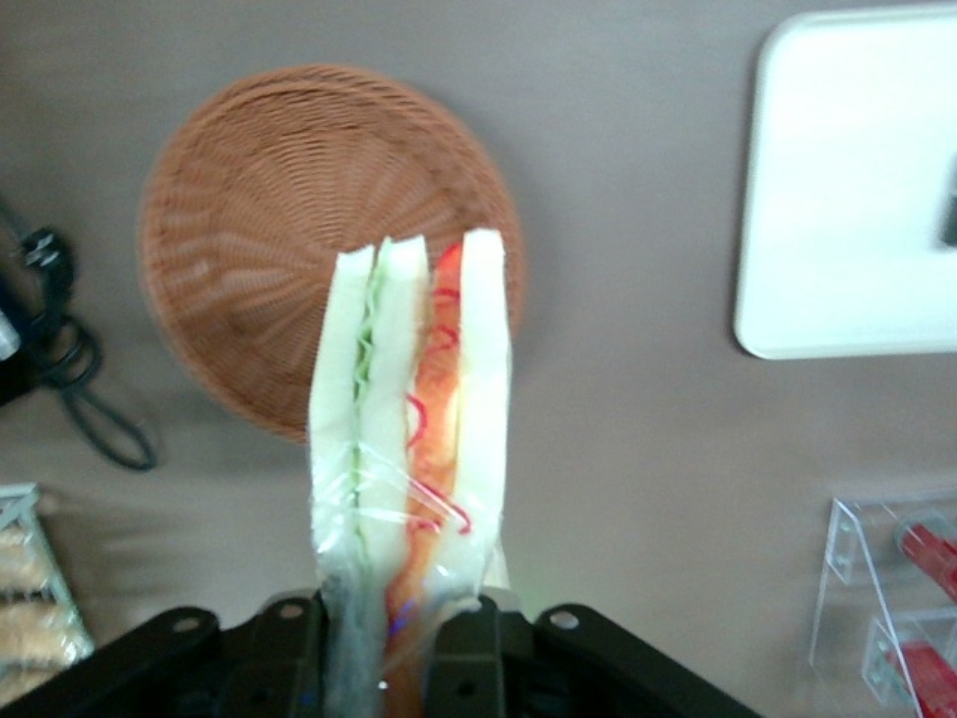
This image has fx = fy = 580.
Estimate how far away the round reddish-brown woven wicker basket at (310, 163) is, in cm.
44.7
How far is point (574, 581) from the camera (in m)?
0.614
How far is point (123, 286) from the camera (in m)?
0.502
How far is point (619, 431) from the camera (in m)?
0.550
